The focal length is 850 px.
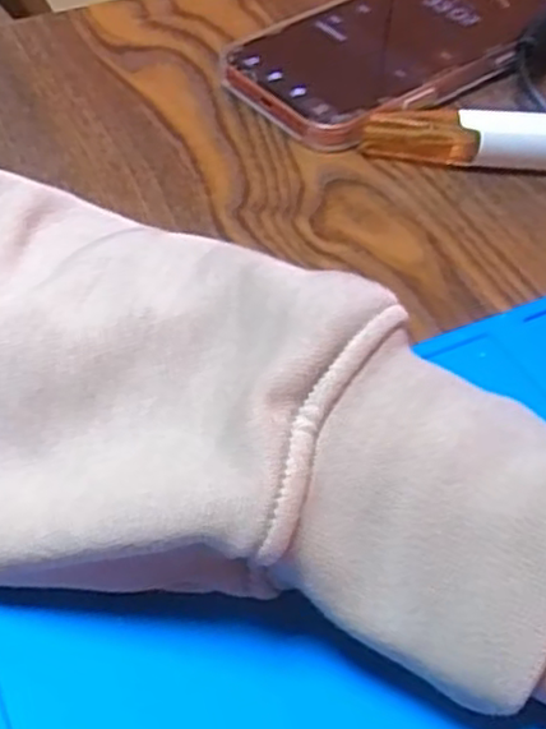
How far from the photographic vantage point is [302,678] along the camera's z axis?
209mm

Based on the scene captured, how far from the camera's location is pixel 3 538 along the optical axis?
7.63 inches

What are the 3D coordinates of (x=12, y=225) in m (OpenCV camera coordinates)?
(-0.073, -0.039, 0.238)

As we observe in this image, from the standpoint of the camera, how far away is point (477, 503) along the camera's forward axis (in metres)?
0.18

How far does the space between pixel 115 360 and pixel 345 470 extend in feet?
0.20

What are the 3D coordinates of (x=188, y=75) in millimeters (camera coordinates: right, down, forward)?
(-40, -132, 400)

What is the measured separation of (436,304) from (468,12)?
7.29 inches

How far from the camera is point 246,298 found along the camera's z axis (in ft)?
0.68

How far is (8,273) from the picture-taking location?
22.2cm

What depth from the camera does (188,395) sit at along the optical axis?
20.5cm

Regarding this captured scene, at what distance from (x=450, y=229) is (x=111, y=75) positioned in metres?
0.17

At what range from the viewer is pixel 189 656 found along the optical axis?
0.692ft

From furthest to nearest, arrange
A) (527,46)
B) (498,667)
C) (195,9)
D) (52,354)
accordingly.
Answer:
(195,9), (527,46), (52,354), (498,667)

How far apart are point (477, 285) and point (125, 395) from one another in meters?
0.16

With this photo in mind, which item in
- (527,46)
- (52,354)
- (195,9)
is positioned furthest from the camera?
(195,9)

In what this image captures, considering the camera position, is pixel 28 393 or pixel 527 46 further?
pixel 527 46

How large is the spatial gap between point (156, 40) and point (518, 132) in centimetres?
18.4

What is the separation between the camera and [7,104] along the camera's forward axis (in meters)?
0.38

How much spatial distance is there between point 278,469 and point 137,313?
0.193ft

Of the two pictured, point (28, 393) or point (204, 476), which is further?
point (28, 393)

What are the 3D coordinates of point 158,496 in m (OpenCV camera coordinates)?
(-0.025, 0.029, 0.183)

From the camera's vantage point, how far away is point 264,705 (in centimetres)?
20.6

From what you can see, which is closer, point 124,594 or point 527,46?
point 124,594
